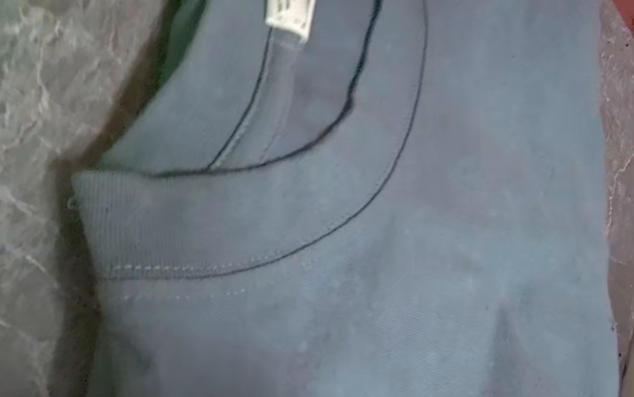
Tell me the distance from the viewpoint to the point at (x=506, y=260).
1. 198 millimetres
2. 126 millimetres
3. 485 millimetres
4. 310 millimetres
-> 1
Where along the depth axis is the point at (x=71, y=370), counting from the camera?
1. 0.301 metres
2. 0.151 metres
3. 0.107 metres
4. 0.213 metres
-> 3
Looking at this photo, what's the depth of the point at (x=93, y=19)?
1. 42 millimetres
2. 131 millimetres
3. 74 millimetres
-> 2
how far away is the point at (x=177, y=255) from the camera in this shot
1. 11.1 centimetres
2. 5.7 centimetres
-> 1
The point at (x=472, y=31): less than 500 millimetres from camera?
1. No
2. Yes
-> 2
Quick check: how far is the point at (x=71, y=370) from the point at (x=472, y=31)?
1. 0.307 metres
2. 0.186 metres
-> 2
